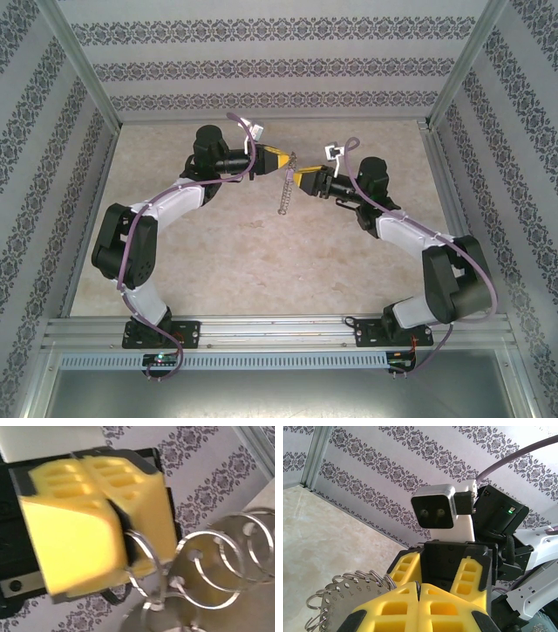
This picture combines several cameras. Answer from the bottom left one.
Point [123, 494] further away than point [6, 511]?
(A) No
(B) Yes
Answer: A
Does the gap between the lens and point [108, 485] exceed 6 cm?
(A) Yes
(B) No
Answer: A
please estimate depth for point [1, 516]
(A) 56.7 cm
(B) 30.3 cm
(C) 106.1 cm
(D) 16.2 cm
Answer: D
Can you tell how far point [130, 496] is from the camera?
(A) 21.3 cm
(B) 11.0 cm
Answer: B
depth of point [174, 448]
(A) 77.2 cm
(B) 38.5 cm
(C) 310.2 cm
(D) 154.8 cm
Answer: A
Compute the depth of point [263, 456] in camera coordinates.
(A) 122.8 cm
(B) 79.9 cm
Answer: B
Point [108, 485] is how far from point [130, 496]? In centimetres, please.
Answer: 1.3 cm
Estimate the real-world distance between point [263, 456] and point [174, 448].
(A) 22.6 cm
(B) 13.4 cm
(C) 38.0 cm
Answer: A
